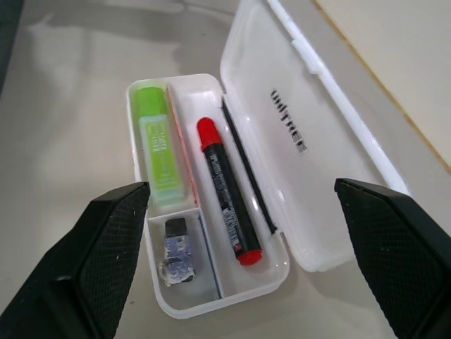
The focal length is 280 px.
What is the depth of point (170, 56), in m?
0.305
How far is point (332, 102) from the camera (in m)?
0.138
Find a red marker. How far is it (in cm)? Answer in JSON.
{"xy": [243, 239], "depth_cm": 18.1}
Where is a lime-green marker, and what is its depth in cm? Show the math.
Position in the image: (151, 107)
Edges: (144, 148), (170, 143)
Size in pixels = √((170 − 144)² + (148 − 143)²) = 26 px
Actual size ≈ 2.2 cm
Depth = focal length × actual size ÷ size in pixels = 280 × 2.2 ÷ 26 = 23.7 cm
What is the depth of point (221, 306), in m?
0.167
